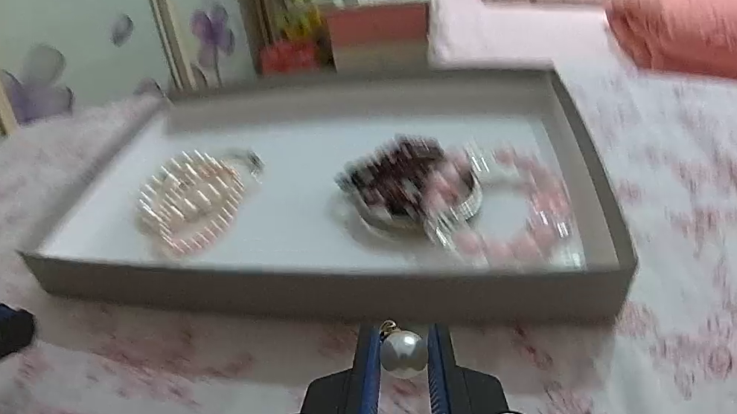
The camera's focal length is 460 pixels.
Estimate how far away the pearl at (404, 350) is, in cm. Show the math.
Physical span ≈ 1.3 cm
Endpoints: (404, 329), (404, 377)
Span in the image = 377 - 329 = 48 px
Distance = focal length · physical span / span in the image = 460 · 1.3 / 48 = 12.5 cm
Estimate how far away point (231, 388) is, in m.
0.175
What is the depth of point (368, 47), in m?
1.932
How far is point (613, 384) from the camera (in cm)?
16.0
